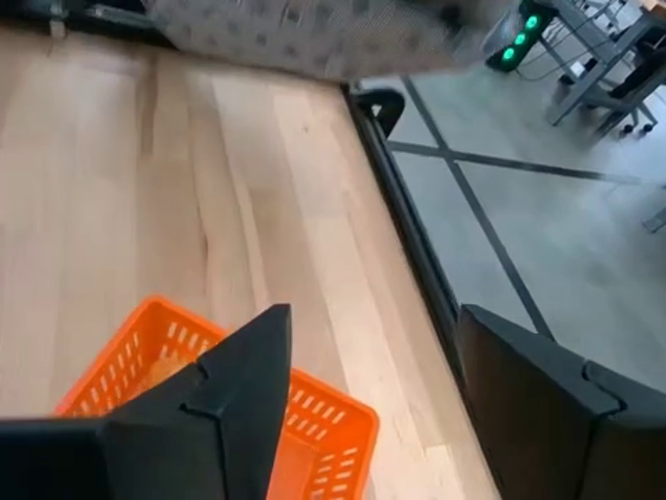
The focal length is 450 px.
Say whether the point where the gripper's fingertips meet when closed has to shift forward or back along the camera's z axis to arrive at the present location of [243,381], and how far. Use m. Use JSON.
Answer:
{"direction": "back", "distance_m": 0.042}

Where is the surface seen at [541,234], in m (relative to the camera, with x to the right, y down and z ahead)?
(1.001, -0.076, 2.135)

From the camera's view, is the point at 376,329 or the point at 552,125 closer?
the point at 376,329

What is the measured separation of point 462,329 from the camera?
4.13 inches

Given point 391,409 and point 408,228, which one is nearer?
point 391,409

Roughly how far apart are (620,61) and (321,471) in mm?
3267

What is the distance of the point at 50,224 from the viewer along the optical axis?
0.31m

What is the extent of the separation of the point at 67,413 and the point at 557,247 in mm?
2244

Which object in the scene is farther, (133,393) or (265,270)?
(265,270)

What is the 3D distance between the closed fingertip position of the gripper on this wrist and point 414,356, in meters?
0.28

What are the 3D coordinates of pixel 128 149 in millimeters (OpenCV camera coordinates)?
(-172, -85, 378)

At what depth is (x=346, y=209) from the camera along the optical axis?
0.44m

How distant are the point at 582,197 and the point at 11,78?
271.0cm

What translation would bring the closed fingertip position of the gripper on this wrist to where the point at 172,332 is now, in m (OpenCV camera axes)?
(-0.106, 0.031, 0.156)

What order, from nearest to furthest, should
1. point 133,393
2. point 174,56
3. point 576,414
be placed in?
1. point 576,414
2. point 133,393
3. point 174,56

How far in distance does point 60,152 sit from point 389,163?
0.31 meters

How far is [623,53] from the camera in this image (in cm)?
256.5

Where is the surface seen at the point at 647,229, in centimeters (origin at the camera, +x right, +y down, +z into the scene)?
(183.3, -11.7, 257.9)

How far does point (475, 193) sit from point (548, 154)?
87.7cm

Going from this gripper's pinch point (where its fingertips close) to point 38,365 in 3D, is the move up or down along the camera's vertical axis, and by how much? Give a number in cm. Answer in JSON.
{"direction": "down", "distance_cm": 4.9}

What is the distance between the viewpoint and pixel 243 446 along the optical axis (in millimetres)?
69

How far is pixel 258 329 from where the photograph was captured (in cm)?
8.7

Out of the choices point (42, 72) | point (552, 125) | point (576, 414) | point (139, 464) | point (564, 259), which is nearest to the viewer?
point (139, 464)

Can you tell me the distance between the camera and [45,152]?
34.5 cm

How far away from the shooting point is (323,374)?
329mm

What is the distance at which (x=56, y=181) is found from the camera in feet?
1.09

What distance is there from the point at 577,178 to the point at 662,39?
0.98 m
